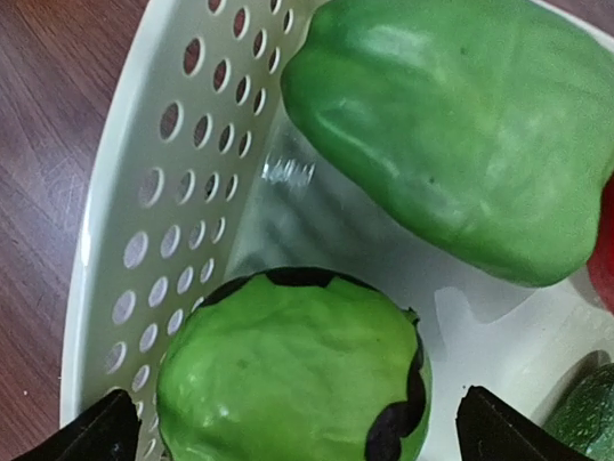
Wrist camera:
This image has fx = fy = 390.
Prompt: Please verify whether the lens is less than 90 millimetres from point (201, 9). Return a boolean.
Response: True

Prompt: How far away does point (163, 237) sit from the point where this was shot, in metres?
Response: 0.091 metres

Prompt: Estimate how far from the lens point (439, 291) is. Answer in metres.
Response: 0.141 metres

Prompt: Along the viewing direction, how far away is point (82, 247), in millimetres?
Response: 67 millimetres

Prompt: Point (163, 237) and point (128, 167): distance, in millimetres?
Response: 27 millimetres

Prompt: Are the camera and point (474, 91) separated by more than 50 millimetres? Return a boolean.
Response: True

